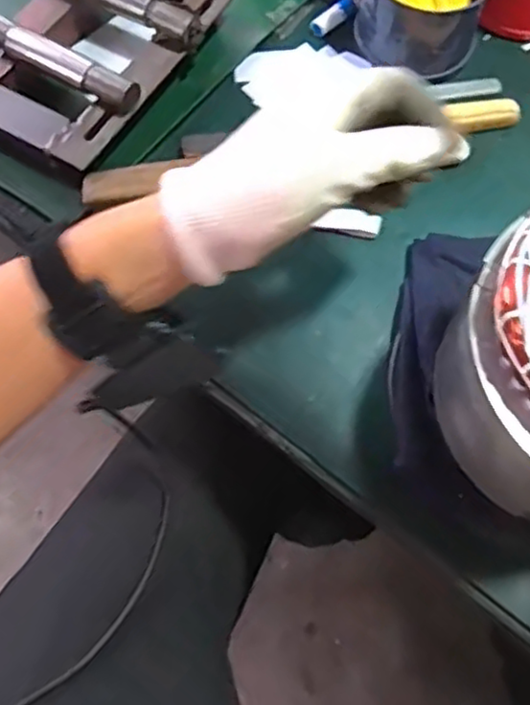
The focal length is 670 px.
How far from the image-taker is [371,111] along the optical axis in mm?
318

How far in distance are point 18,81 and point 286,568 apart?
85.9 cm

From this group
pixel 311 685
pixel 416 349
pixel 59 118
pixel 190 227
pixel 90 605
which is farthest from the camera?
pixel 311 685

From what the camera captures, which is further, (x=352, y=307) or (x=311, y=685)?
(x=311, y=685)

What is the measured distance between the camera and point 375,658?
110.4 centimetres

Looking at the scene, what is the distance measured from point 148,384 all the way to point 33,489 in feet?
3.087

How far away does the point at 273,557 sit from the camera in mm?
1146

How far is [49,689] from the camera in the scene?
0.519 meters

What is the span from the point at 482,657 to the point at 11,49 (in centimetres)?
105.8

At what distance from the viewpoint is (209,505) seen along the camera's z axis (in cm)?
59.2

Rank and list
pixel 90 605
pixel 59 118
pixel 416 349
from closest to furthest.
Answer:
pixel 416 349 < pixel 59 118 < pixel 90 605

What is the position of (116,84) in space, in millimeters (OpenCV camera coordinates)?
(-105, -190, 472)

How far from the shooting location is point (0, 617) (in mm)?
575

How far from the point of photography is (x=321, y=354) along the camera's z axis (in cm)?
45.3

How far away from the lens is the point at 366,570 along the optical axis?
44.15 inches

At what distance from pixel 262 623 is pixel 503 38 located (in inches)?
36.76

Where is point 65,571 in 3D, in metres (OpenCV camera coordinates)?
(-0.154, 0.169, 0.575)

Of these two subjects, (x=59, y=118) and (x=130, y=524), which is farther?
(x=130, y=524)

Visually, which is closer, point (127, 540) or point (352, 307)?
point (352, 307)

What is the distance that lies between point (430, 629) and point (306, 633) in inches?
7.78

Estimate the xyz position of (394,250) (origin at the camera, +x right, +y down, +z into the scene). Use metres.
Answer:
(0.094, -0.074, 0.476)

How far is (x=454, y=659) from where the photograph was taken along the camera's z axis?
3.592ft

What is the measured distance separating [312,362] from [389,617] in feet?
2.616
